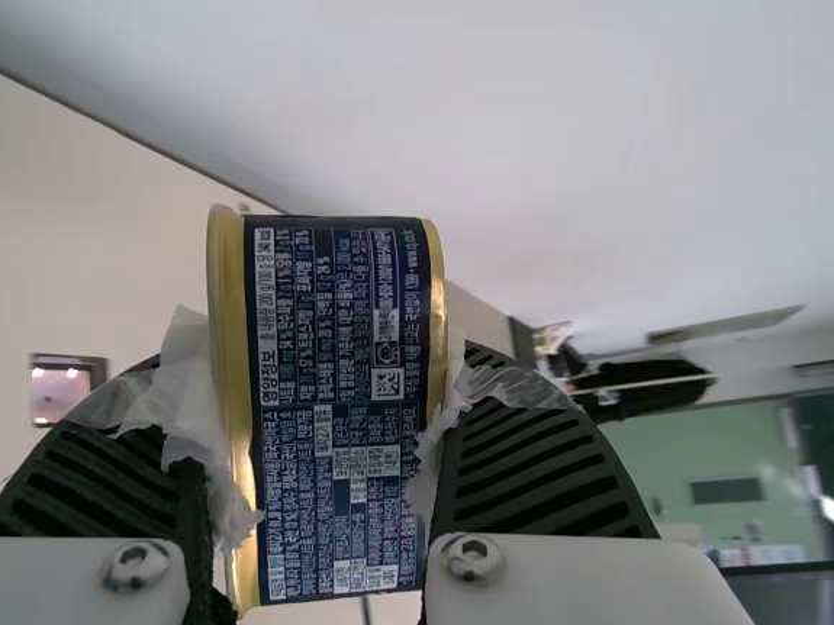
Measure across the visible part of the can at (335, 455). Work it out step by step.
Physical span ≈ 7.9 cm
Edges: (322, 217), (344, 595)
Span in the image = sqrt((344 - 322)^2 + (595 - 217)^2) = 379 px
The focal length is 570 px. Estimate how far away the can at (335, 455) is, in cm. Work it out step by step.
Depth = focal length * physical span / span in the image = 570 * 7.9 / 379 = 11.9 cm
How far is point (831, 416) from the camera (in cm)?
328.9
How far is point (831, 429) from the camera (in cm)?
329.7
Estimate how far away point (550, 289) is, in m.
1.305
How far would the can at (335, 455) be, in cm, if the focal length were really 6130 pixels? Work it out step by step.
Depth = focal length * physical span / span in the image = 6130 * 7.9 / 379 = 127.8 cm
